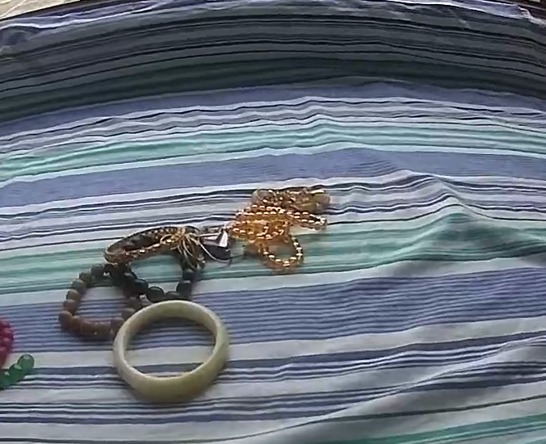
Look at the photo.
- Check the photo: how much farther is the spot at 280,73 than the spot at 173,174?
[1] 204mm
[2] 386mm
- [1]
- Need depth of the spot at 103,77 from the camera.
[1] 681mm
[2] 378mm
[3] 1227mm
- [1]
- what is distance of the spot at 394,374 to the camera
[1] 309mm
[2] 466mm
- [1]
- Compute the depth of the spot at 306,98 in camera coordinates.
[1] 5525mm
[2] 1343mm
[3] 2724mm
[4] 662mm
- [4]
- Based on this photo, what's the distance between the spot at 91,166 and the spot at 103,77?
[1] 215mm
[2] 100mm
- [1]
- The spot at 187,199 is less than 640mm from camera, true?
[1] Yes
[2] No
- [1]
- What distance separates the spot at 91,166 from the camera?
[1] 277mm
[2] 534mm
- [2]
